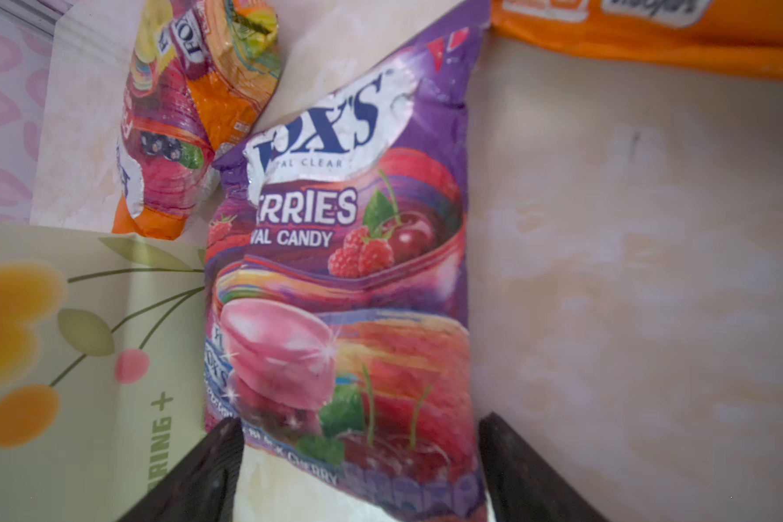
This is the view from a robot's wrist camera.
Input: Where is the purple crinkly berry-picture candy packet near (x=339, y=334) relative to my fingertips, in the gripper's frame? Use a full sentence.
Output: Move the gripper 0.2 inches to the left, 1.3 inches up and 0.3 inches forward.
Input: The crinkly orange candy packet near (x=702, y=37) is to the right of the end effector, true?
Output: yes
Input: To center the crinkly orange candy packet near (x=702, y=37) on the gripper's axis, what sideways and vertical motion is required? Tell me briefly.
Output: Shift 3.1 inches to the right and 4.0 inches up.
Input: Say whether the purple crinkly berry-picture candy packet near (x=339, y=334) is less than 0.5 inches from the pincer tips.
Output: no
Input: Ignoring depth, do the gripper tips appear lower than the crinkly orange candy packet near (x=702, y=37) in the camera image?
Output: Yes.
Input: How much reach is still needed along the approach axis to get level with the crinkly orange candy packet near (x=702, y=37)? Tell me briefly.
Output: Estimated 0.8 inches.
